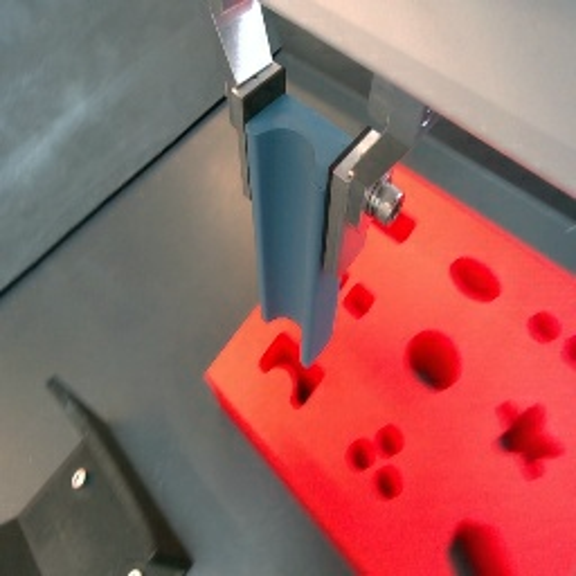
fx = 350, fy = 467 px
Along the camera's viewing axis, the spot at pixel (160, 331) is 33 centimetres out.
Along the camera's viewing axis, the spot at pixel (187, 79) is 45 centimetres out.
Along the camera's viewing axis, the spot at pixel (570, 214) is 35 centimetres out.
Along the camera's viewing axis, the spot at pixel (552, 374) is 24 centimetres out.
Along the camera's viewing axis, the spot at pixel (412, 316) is 27 centimetres out.
